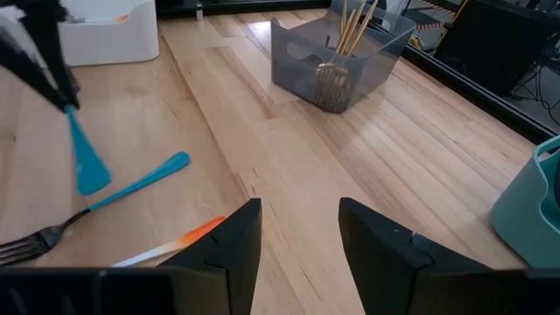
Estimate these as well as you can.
Suppose a robot must pull the blue handle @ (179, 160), not push it, so it lines up with the image centre. Which side of the blue handle should the gripper hold, right or left?
Right.
From the camera's view, if a tape measure were pulled out from the blue handle to reach the gripper, which way would it extend, right or left?
Right.
